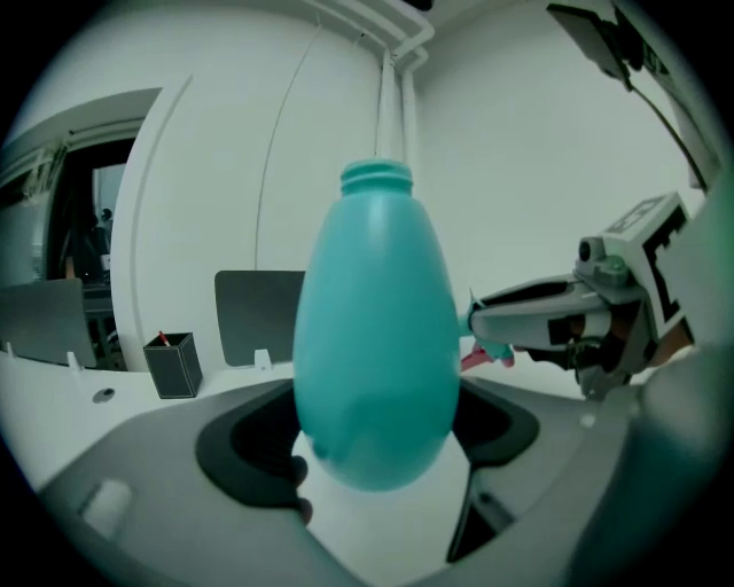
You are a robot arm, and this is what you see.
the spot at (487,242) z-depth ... 26.4 inches
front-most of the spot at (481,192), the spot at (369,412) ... the spot at (369,412)
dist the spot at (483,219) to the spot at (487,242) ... 4.4 inches
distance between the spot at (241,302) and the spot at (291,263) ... 12.5 inches
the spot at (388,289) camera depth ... 2.5 inches
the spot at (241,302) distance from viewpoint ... 13.4 inches
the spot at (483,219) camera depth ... 26.5 inches
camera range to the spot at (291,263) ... 24.7 inches
